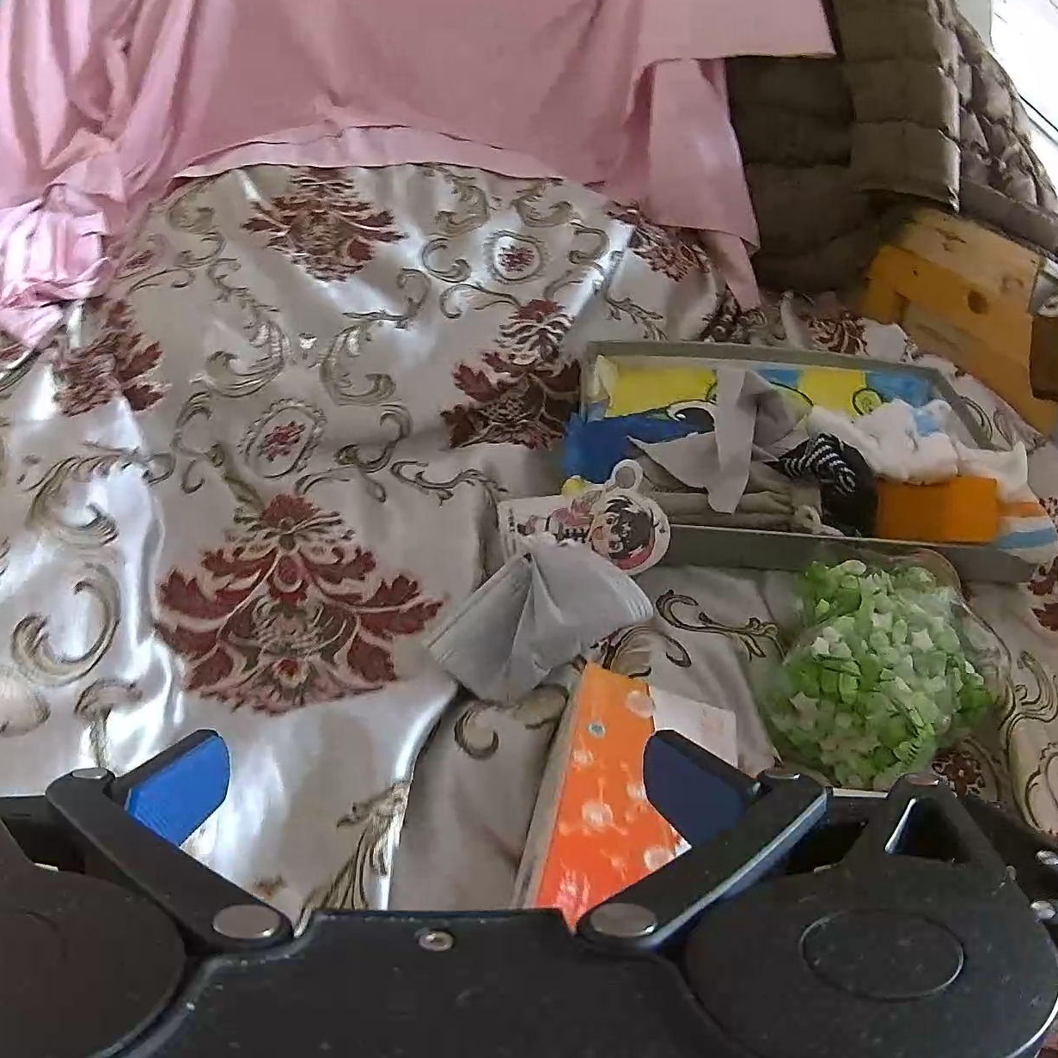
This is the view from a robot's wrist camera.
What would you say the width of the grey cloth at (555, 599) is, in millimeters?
approximately 94 millimeters
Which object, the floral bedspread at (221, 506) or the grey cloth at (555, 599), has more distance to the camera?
the floral bedspread
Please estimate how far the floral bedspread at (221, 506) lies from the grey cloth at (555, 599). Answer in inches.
approximately 9 inches
